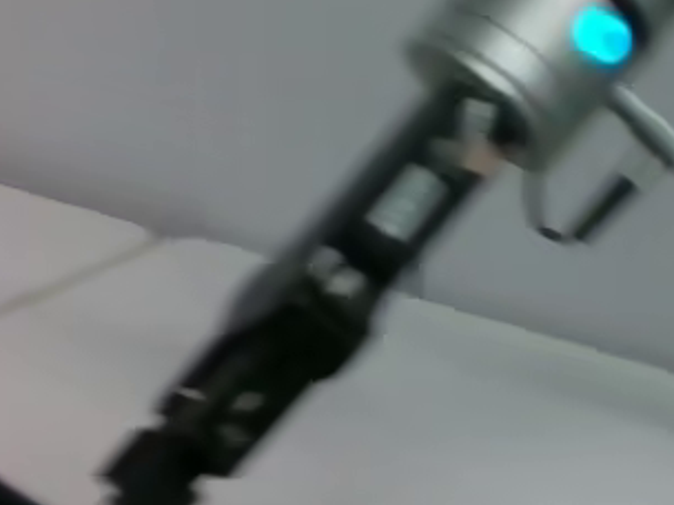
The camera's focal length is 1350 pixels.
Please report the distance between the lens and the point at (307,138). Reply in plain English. Maybe 0.871 m.
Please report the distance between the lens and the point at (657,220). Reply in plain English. Maybe 0.823 m.
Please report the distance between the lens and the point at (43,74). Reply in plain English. Maybe 0.906 m.
